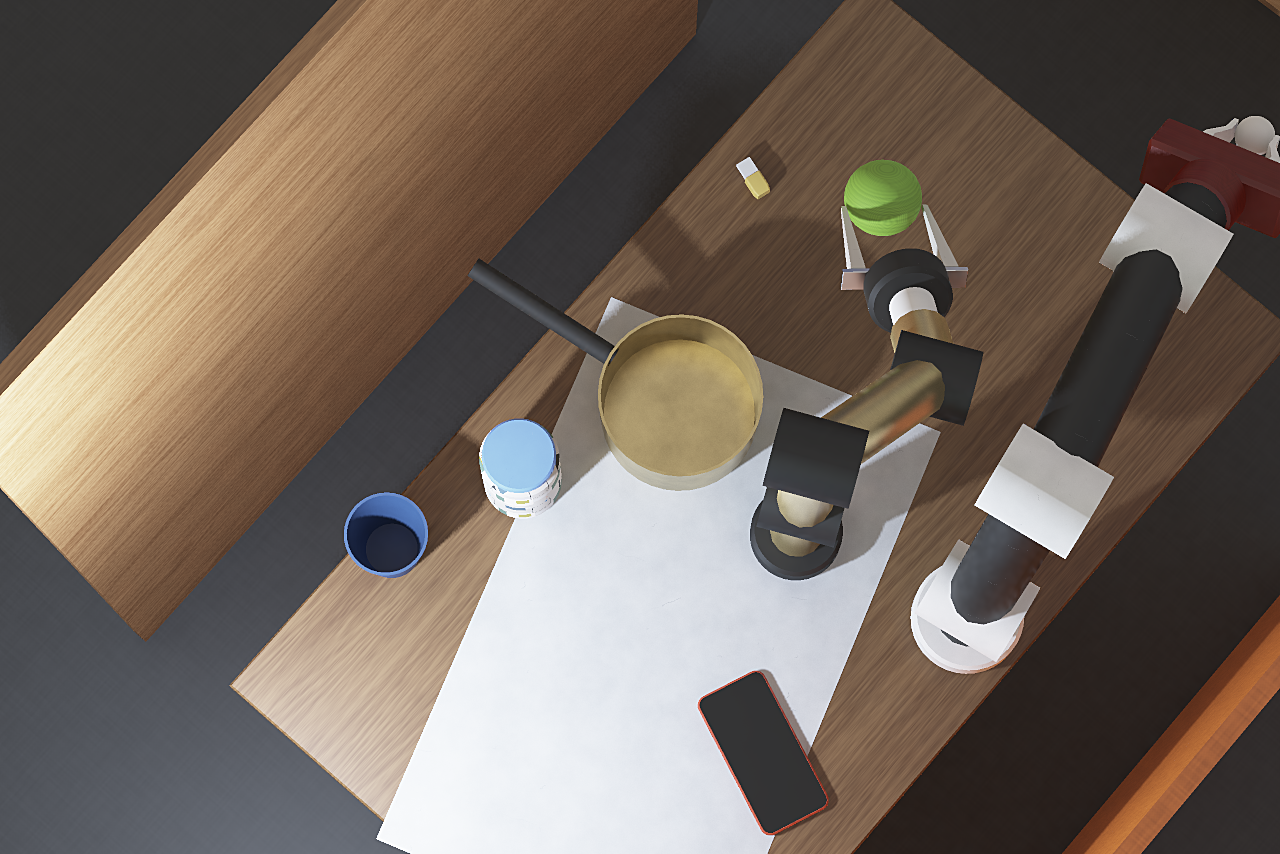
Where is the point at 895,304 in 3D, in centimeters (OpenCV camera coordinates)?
(24.4, -11.7, 344.1)

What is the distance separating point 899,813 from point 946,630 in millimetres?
840

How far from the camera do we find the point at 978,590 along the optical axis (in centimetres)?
349.4

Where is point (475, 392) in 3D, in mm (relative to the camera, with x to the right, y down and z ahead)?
(-206, -43, 4514)

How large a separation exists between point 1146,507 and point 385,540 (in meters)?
0.80

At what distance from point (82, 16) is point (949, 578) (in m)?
1.60

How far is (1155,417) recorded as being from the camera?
379.4 centimetres

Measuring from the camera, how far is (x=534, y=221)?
4559mm

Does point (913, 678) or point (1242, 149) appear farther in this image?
point (913, 678)

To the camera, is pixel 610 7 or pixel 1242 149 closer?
pixel 1242 149

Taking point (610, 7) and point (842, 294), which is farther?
point (610, 7)

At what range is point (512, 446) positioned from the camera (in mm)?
3635

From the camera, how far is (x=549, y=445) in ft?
11.93

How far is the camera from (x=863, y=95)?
3863 millimetres

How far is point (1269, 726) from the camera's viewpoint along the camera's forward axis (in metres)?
4.43

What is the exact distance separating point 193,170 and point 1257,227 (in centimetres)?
102.7

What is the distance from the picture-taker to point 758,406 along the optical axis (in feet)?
12.21
